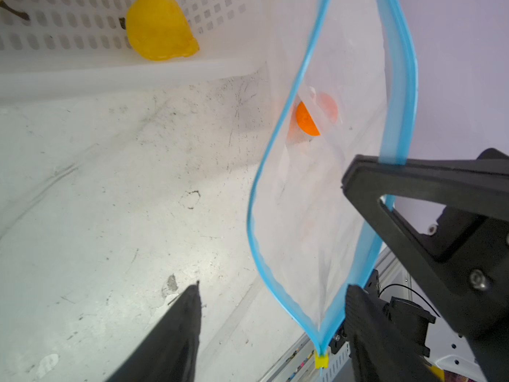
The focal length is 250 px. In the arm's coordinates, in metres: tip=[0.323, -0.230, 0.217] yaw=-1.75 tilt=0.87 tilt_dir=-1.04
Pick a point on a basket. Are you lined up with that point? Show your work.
Basket: at (2, 59)
Going straight down, the gripper lands at: (136, 225)
Gap right in the picture ≈ -0.093 m
Gap up in the picture ≈ 0.125 m
Picture right, in the arm's axes = (cos(yaw), sin(yaw)) = (cos(-1.75), sin(-1.75)) = (-0.178, -0.984)
Picture up, in the arm's axes = (-sin(yaw), cos(yaw)) = (0.984, -0.178)
Move = gap right × picture right + gap up × picture up = -0.093 × (-0.178, -0.984) + 0.125 × (0.984, -0.178) = (0.140, 0.069) m
Target = tip + move = (0.323, -0.230) + (0.140, 0.069) = (0.463, -0.161) m
Distance to move = √(0.140² + 0.069²) = 0.156 m
Lined up (within 0.02 m)? 0.156 ≥ 0.02, so no
